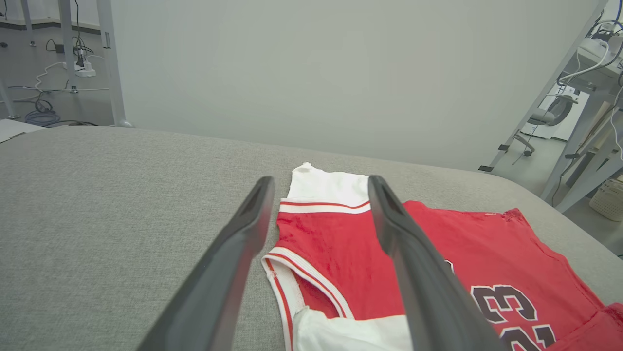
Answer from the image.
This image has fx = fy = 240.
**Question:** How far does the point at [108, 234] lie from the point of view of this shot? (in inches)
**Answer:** around 8.5 inches

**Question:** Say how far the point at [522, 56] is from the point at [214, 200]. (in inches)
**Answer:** around 34.5 inches

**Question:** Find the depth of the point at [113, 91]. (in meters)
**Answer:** around 0.579 meters

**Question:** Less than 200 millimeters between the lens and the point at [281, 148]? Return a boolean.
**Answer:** false

